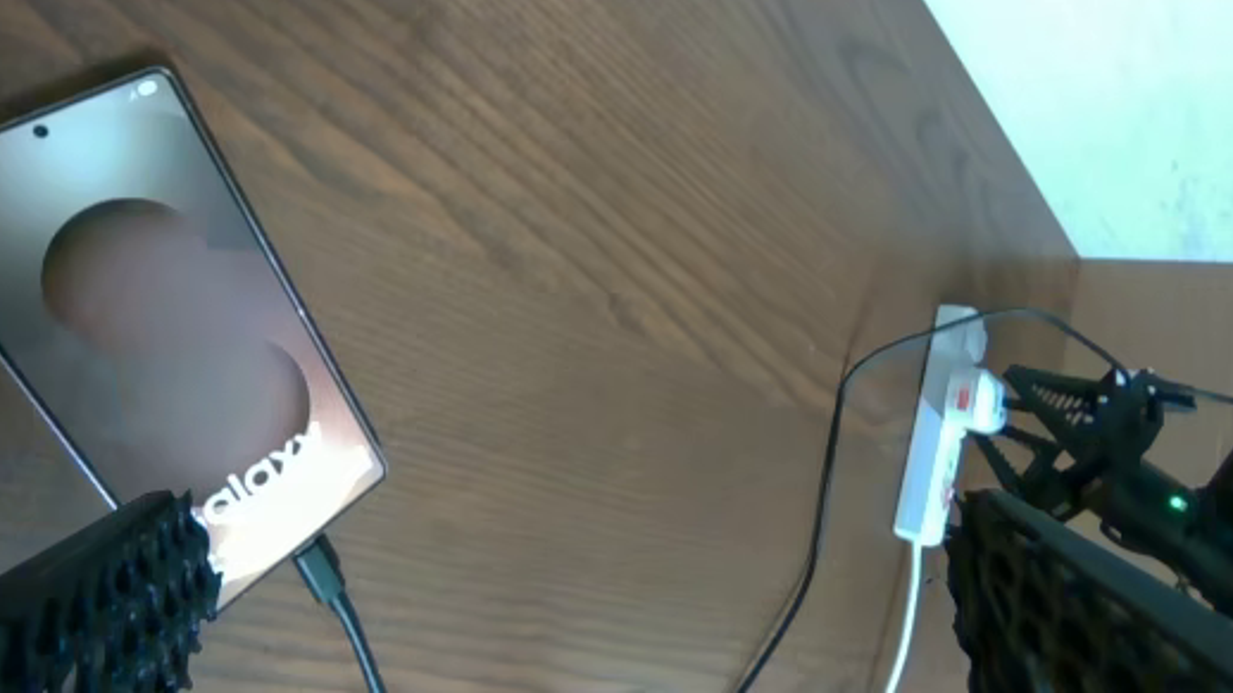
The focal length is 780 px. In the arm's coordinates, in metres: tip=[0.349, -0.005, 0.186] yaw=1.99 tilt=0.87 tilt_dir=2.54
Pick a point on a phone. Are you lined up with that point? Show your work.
Phone: pixel (74, 217)
Spot straight below the gripper: (119, 356)
Gap right in the image ≈ -0.011 m
Gap up in the image ≈ 0.040 m
Image right, in the arm's axes = (cos(yaw), sin(yaw)) = (cos(1.99), sin(1.99)) = (-0.407, 0.913)
Image up, in the arm's axes = (-sin(yaw), cos(yaw)) = (-0.913, -0.407)
Move = gap right × image right + gap up × image up = -0.011 × (-0.407, 0.913) + 0.040 × (-0.913, -0.407) = (-0.032, -0.026) m
Target = tip + move = (0.349, -0.005) + (-0.032, -0.026) = (0.317, -0.031) m
Distance to move = √((-0.032)² + (-0.026)²) = 0.041 m
Lined up (within 0.02 m)? 0.041 ≥ 0.02, so no
